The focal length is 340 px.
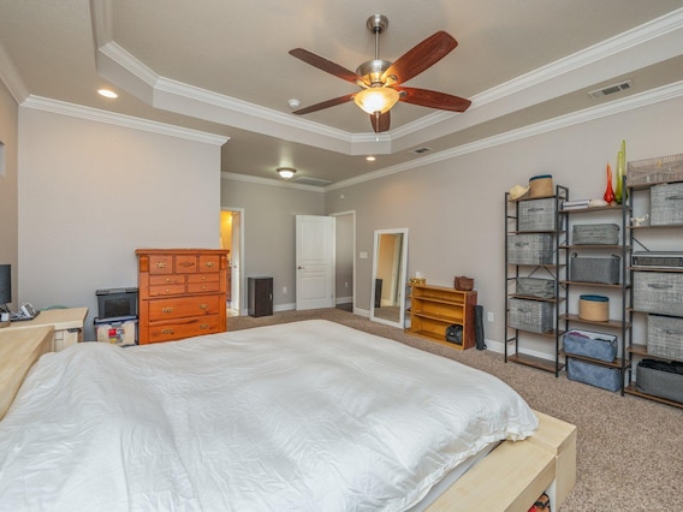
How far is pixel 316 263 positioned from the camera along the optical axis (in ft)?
22.6

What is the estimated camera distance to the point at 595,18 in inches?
90.3

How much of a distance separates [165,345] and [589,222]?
381 centimetres

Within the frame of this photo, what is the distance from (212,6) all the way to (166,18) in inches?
15.0

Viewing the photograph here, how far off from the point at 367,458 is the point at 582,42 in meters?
3.29

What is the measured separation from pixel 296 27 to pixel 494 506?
119 inches

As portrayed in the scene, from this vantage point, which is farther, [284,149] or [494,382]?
[284,149]

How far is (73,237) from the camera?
3.42m

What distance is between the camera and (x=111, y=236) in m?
3.58

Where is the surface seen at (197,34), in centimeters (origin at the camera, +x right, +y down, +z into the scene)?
(-108, -168, 259)

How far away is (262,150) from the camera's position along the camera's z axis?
15.0ft

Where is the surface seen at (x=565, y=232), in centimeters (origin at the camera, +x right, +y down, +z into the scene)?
(229, -24, 333)

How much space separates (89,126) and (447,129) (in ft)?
12.4

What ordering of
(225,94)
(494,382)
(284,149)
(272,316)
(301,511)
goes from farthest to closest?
(272,316)
(284,149)
(225,94)
(494,382)
(301,511)

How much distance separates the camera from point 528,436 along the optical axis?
59.6 inches

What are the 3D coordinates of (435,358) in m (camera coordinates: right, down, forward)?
(0.53, 0.57, 1.86)

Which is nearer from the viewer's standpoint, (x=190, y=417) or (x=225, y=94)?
(x=190, y=417)

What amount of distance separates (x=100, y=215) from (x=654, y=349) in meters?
5.17

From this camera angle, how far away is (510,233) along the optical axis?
12.1 feet

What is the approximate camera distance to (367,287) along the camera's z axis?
6100 mm

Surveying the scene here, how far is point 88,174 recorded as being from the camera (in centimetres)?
345

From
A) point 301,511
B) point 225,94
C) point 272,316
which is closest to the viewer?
point 301,511

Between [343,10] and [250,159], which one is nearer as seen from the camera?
[343,10]
